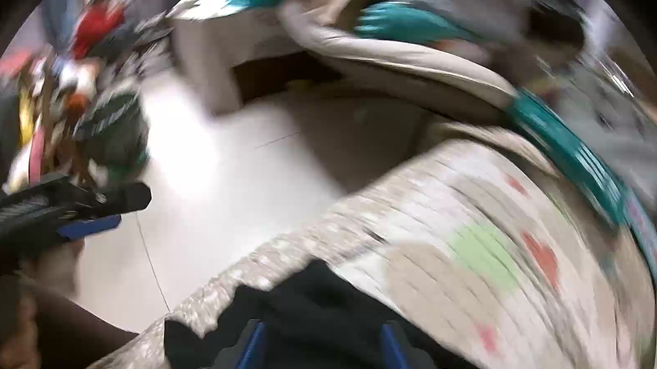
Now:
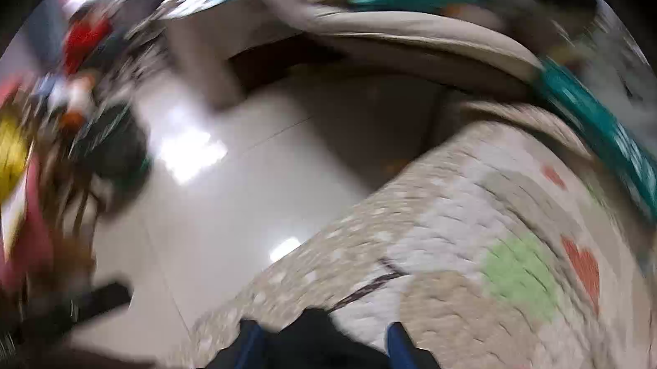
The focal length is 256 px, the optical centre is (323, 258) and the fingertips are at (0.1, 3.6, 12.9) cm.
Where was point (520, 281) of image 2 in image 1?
[485, 259]
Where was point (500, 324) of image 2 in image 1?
[469, 290]
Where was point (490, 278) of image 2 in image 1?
[459, 254]
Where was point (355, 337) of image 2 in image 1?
[352, 282]
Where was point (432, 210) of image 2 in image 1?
[411, 201]
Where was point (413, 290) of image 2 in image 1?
[395, 257]
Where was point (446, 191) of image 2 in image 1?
[423, 189]
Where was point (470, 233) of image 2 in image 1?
[443, 220]
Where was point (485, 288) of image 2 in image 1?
[455, 260]
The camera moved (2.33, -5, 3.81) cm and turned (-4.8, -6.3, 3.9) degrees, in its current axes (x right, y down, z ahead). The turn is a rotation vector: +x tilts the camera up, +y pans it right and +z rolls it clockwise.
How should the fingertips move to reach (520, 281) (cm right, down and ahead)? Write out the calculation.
Same point in image 1: (485, 259)
Lens distortion: too large to triangulate
Estimated depth ≈ 17.5 cm
Right of the camera ≈ 17.3 cm
Down from the camera ≈ 2.0 cm
From the fingertips = (right, down, depth) − fingertips = (17.3, 2.0, 17.5) − (0.1, 3.6, 12.9) = (17.2, -1.6, 4.6) cm
Between the fingers? no
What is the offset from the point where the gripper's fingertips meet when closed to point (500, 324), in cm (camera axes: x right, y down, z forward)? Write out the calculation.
Same point in image 1: (469, 290)
Lens distortion: too large to triangulate
Estimated depth ≈ 16.3 cm
Right of the camera ≈ 14.1 cm
Down from the camera ≈ 5.3 cm
From the fingertips = (right, down, depth) − fingertips = (14.1, 5.3, 16.3) − (0.1, 3.6, 12.9) = (14.0, 1.7, 3.4) cm
Between the fingers? no
